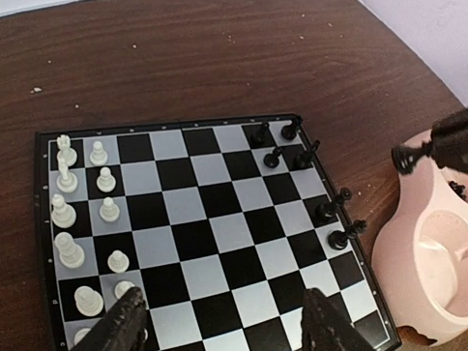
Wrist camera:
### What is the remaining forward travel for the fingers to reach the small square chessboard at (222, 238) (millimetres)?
138 millimetres

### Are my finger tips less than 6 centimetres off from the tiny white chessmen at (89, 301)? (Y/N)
N

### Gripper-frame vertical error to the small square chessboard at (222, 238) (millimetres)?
down by 96 millimetres

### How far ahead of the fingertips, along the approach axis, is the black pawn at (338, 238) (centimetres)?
15.1 centimetres

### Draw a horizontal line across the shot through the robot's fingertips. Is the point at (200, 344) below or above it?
below

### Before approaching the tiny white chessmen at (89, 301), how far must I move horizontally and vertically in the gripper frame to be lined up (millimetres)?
left by 93 millimetres and down by 97 millimetres

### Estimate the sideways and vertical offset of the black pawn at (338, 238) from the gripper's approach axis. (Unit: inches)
right by 4.1 inches and down by 4.4 inches

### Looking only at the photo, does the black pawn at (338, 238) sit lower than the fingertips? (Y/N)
N

